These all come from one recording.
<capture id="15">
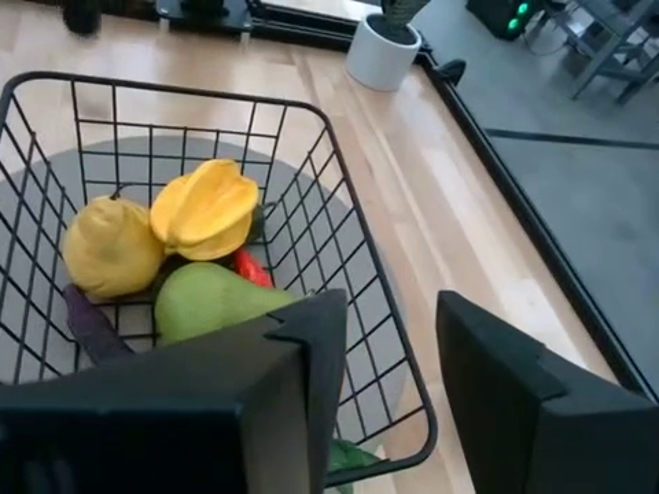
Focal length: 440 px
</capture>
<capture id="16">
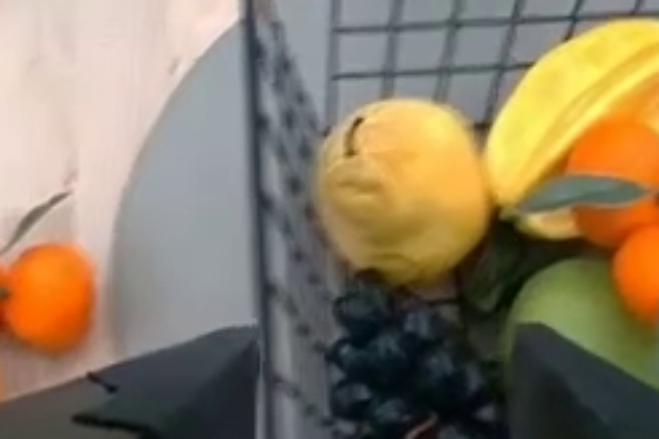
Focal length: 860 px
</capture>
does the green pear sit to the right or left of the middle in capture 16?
Right
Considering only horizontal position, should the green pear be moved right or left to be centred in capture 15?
Right
